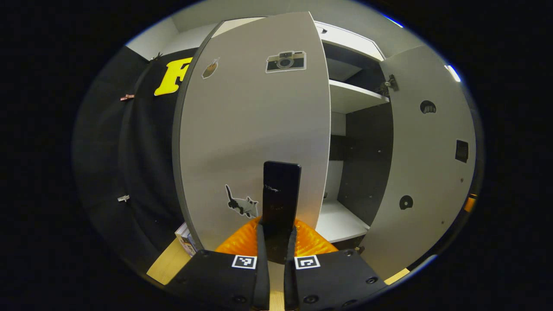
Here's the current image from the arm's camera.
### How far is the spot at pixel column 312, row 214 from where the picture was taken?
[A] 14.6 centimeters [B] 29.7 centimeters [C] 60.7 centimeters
A

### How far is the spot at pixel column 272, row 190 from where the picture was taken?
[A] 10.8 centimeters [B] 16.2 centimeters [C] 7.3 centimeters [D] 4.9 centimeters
A

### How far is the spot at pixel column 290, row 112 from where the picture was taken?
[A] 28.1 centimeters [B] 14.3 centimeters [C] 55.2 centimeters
B

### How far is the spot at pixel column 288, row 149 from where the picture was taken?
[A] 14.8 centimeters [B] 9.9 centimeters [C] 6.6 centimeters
A

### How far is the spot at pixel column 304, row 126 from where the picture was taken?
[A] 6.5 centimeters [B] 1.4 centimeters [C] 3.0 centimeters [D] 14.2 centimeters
D

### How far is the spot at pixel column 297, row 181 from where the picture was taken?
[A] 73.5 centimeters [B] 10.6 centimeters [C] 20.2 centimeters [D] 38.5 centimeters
B

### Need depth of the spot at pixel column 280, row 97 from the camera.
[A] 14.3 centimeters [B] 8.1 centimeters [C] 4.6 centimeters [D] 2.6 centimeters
A

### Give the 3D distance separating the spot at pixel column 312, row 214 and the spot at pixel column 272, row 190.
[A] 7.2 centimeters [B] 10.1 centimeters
A

